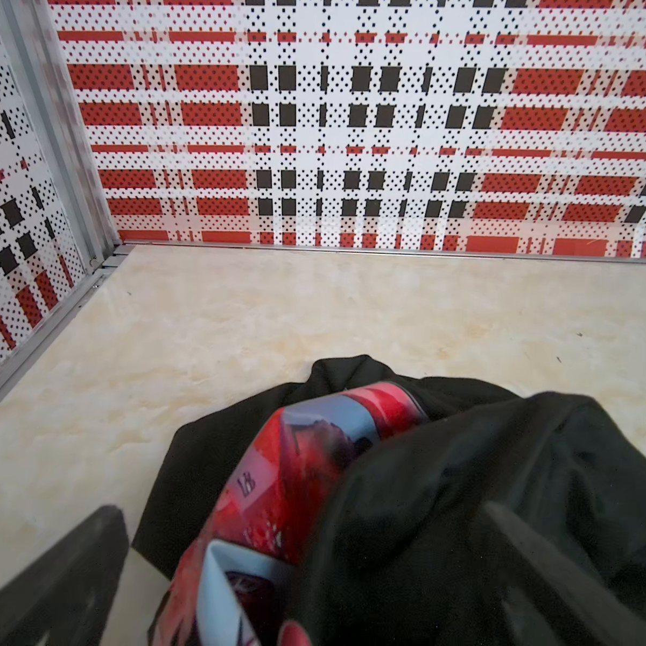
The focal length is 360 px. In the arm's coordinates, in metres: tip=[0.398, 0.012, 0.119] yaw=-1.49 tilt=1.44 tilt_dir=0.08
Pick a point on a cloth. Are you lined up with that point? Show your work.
Cloth: at (386, 584)
Spot straight below the gripper: (297, 551)
Error right in the image ≈ 0.026 m
Error up in the image ≈ -0.002 m
Image right, in the arm's axes = (cos(yaw), sin(yaw)) = (cos(-1.49), sin(-1.49)) = (0.081, -0.997)
Image up, in the arm's axes = (-sin(yaw), cos(yaw)) = (0.997, 0.081)
Move = error right × image right + error up × image up = 0.026 × (0.081, -0.997) + (-0.002) × (0.997, 0.081) = (0.000, -0.026) m
New position = tip + move = (0.398, 0.012) + (0.000, -0.026) = (0.398, -0.014) m
Length of the move = √(0.000² + (-0.026)²) = 0.026 m
Lined up (within 0.02 m)? 0.026 ≥ 0.02, so no
